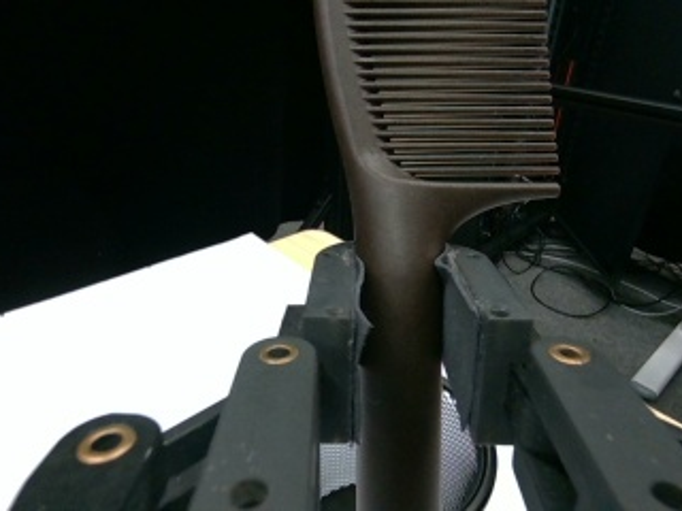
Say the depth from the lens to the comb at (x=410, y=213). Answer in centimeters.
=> 9.3
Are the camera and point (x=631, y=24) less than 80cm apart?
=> nope
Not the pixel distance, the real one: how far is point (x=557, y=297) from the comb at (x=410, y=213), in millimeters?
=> 1678
